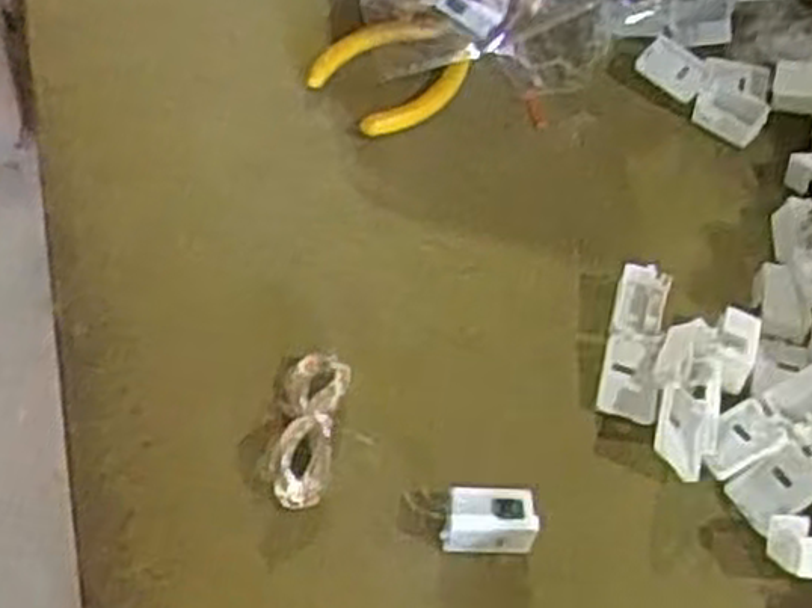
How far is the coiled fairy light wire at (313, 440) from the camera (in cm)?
35.9
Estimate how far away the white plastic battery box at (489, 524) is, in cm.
34.0
